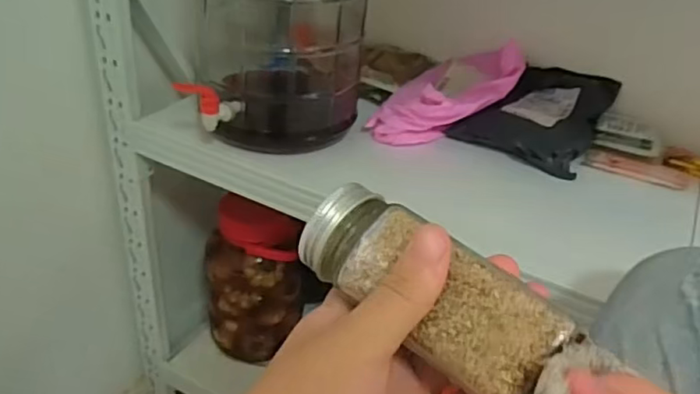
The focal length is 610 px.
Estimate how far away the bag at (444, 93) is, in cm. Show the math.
Edge pixels: (374, 139), (520, 48)
Actual span ≈ 24.7 cm
Span in pixels = √((520 − 374)² + (139 − 48)²) = 172 px
Distance from the camera = focal length × actual span ÷ span in pixels = 610 × 24.7 ÷ 172 = 87.6 cm
